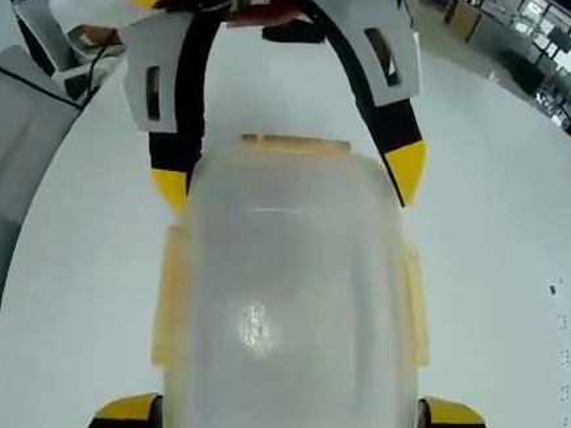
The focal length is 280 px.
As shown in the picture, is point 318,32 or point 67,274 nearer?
point 67,274

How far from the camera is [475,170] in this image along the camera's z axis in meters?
0.275

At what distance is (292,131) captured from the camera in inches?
10.49

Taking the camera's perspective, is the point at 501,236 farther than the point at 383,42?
Yes

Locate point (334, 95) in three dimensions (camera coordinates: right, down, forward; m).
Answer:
(0.057, -0.144, 0.309)

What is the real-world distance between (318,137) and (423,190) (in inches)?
4.46

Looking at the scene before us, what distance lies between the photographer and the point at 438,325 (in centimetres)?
17.7

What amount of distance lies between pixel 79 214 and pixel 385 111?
9.81 inches

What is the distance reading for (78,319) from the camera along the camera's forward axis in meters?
0.157

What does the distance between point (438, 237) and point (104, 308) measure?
10.93 inches

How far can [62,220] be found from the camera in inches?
7.82

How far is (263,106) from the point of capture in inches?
11.24

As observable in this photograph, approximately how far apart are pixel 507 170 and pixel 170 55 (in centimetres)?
39.9

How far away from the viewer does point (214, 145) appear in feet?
0.819

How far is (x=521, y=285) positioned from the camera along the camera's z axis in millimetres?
203

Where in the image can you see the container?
(290, 324)

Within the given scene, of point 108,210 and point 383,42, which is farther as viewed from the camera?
point 108,210

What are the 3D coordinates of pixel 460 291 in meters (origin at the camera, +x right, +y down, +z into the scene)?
(0.148, 0.059, 0.194)
